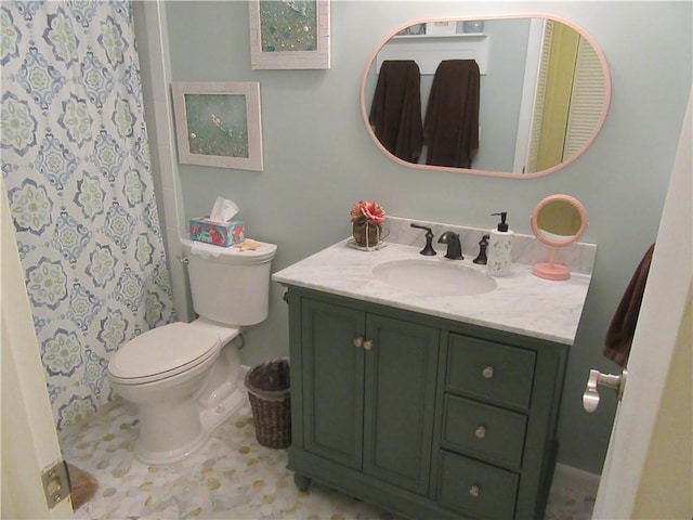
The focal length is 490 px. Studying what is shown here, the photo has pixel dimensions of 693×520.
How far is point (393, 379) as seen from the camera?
156 cm

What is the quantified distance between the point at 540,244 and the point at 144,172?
1787 mm

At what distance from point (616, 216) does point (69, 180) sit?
2.07m

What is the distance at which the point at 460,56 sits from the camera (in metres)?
1.70

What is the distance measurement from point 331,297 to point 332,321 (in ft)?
0.28

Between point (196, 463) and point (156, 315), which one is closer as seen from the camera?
point (196, 463)

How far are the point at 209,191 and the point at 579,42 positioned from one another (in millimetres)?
1662

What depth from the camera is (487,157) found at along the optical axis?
1.74 m

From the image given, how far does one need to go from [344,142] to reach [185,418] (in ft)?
4.35

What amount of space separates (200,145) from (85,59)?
56 cm

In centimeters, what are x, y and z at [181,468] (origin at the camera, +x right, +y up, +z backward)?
(-67, -85, -201)

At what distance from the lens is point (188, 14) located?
2.15 m

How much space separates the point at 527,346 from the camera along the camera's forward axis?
132 cm

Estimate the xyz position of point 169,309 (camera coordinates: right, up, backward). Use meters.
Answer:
(-0.92, -0.26, -2.57)

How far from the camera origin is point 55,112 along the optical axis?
6.36 feet

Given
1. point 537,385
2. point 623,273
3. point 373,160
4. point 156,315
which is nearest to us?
point 537,385

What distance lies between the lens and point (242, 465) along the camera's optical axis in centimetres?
202

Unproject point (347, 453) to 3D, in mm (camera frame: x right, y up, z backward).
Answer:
(2, -677, -1729)

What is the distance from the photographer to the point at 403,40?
1.77 metres

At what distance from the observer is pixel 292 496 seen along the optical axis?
1876 millimetres

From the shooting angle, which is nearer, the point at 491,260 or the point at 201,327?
the point at 491,260

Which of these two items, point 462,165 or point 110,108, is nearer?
point 462,165

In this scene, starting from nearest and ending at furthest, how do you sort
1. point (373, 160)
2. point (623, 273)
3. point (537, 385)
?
1. point (537, 385)
2. point (623, 273)
3. point (373, 160)
